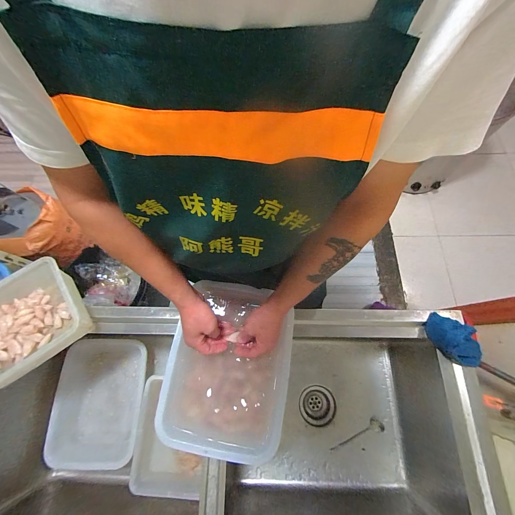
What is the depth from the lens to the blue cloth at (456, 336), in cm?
58.2
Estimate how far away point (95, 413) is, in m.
0.695
